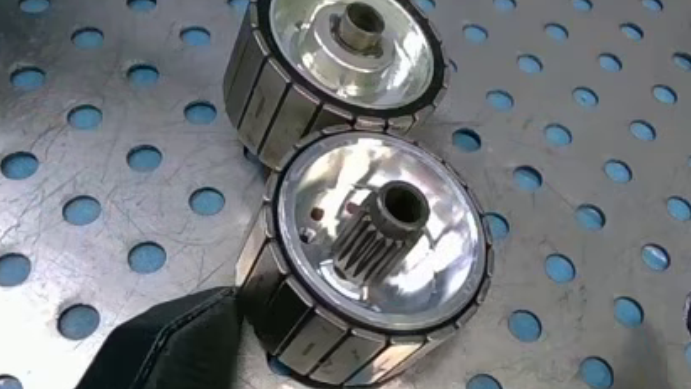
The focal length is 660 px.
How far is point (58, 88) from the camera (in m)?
0.124
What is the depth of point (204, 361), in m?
0.086
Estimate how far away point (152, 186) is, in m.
0.117
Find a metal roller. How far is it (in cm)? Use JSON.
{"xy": [333, 49], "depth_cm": 10.9}
